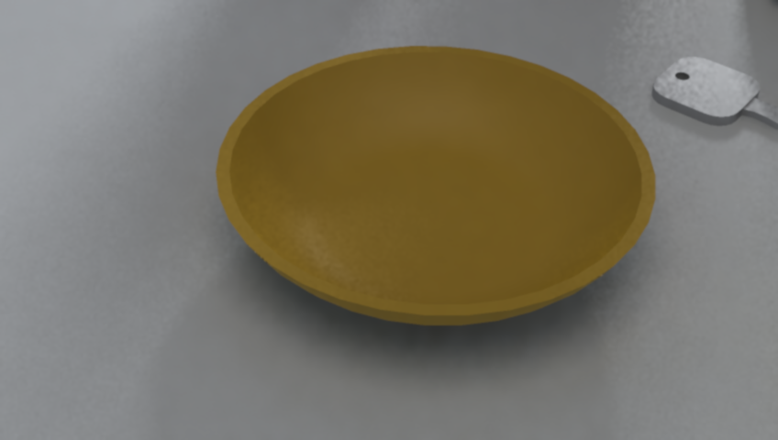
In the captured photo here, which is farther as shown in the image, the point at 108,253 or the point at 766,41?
the point at 766,41

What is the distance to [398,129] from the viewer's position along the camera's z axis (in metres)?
0.299

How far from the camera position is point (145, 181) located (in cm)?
29.2

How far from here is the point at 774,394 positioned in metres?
0.242

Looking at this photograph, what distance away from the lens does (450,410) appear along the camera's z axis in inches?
9.34

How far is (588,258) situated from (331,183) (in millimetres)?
67

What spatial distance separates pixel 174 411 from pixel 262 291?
38mm

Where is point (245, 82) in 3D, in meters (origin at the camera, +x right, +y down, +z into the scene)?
(-0.040, -0.038, 0.326)

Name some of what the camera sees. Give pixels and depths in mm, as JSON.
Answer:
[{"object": "bowl", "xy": [436, 183], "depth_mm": 286}]

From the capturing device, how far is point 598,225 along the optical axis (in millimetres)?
266

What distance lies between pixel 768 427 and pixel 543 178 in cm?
8.2

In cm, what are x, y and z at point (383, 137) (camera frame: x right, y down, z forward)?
(-0.2, -2.1, 29.7)

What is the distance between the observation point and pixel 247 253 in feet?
0.893

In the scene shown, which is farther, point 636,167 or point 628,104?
point 628,104

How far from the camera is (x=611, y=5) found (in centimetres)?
36.1

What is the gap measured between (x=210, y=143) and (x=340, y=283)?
6.8 cm

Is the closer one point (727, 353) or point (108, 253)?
point (727, 353)

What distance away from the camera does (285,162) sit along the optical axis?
28.2 cm
